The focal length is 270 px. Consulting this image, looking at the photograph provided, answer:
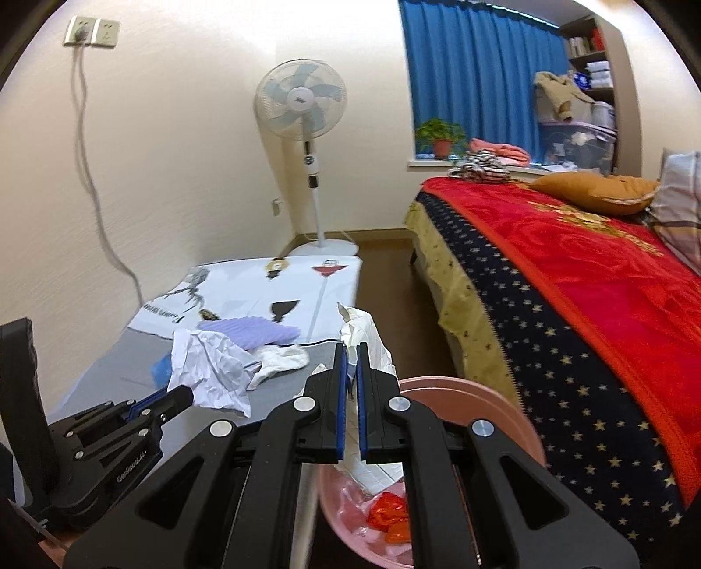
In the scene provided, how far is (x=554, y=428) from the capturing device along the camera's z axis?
0.192m

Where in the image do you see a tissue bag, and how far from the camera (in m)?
(368, 337), 0.141 m

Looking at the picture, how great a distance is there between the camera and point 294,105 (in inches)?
40.01

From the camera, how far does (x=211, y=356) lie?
20.3 cm

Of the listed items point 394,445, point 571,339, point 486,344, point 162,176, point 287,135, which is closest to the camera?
point 394,445

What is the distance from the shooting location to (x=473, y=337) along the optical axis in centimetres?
44.2

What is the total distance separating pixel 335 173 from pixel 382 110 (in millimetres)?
473

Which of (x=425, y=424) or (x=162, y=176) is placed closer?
(x=425, y=424)

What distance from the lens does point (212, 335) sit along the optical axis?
0.709 feet

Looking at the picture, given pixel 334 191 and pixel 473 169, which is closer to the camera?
pixel 473 169

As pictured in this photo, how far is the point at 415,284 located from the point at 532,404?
103.7 centimetres

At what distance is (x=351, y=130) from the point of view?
1.364 meters

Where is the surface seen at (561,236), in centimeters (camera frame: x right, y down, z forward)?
(34.9, -8.5, 33.8)

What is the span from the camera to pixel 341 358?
4.31 inches

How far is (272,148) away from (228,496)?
154.9cm

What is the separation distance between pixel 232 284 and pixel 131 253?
266mm

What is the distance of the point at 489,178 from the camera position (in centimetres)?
81.9

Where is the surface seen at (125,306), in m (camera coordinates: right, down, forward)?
(-0.491, 0.040, 0.438)

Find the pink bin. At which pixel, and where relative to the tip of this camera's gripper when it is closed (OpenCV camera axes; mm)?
(517, 420), offset (202, 125, 122)
